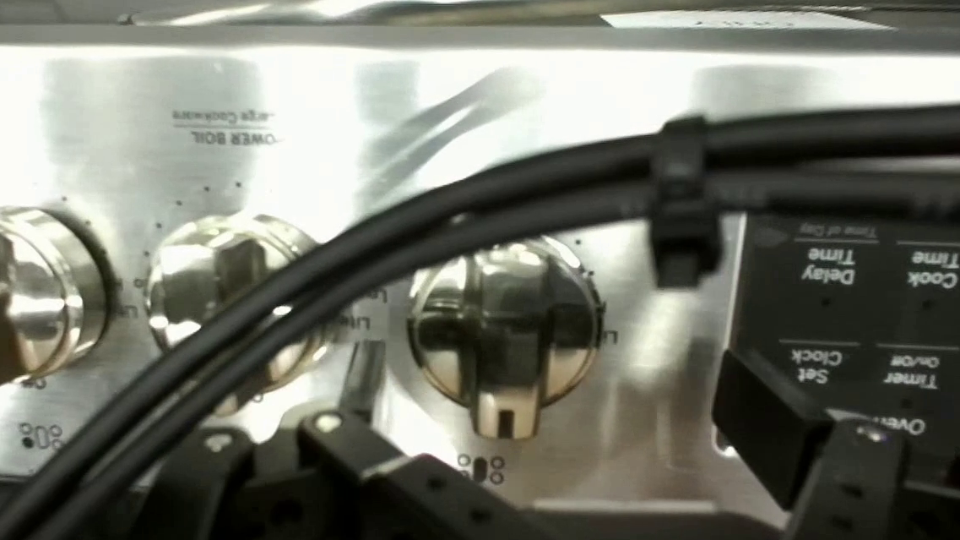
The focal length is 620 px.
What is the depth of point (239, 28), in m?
0.163
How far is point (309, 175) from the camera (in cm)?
16.8
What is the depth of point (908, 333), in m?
0.164
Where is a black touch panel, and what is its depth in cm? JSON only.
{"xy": [837, 287], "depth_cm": 16.2}
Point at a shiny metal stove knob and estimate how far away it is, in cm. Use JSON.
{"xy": [509, 329], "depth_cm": 14.3}
